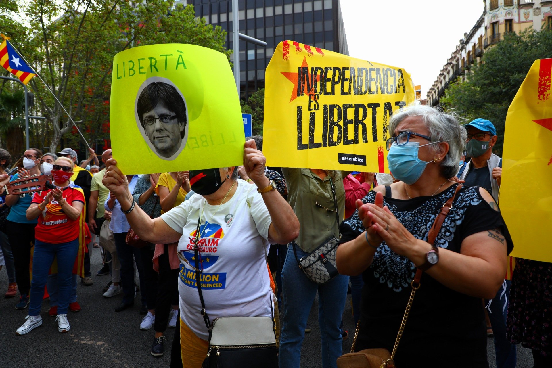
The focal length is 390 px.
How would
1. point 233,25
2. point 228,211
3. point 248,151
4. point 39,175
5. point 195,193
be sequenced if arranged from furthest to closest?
point 233,25, point 39,175, point 195,193, point 228,211, point 248,151

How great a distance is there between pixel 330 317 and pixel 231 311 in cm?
107

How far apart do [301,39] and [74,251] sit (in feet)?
147

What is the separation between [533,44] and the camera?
22.6 meters

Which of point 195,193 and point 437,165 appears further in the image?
point 195,193

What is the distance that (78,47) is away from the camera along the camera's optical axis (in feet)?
49.5

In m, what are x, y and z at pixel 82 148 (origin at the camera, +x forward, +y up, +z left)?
(35.34, 3.24, 17.53)

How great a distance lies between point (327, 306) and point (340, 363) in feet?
4.33

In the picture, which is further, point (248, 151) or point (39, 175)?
point (39, 175)

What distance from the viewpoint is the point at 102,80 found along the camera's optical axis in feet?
55.0

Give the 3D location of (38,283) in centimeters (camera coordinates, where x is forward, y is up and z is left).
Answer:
(455, -116, 276)

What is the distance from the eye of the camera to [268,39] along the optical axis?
159 feet

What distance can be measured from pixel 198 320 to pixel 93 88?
1968 centimetres

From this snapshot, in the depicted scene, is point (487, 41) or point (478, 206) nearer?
point (478, 206)

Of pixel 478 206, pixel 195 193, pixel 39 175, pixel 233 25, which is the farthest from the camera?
pixel 233 25

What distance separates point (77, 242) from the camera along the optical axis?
483 cm

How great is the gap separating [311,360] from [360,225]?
7.95 ft

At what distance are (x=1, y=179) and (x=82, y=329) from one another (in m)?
2.06

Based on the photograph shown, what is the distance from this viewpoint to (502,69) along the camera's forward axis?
893 inches

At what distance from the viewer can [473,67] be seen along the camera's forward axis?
2658 cm

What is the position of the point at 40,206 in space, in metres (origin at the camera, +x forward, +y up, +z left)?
(4.47, -0.26, 2.69)

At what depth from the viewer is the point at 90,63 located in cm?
1593

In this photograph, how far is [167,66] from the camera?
6.27 feet
